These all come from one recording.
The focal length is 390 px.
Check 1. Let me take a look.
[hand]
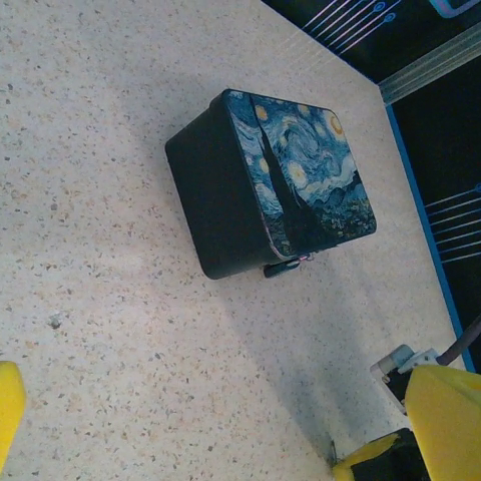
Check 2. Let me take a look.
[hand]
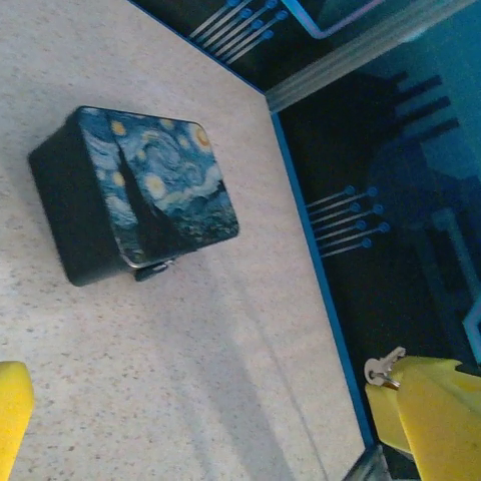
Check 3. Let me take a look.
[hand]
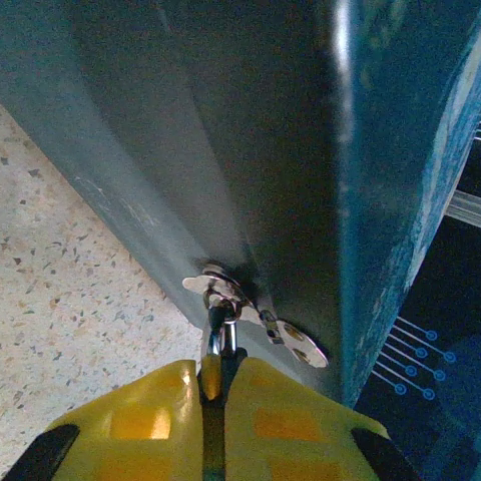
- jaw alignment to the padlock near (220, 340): 0.2 centimeters to the right, 1.0 centimeters up.
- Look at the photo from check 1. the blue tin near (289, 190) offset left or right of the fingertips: 5.5 centimeters to the right.
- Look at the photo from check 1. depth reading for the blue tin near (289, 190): 29.0 centimeters.
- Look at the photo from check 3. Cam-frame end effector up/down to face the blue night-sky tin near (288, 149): Up.
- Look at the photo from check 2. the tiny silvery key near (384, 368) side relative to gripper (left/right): Right.
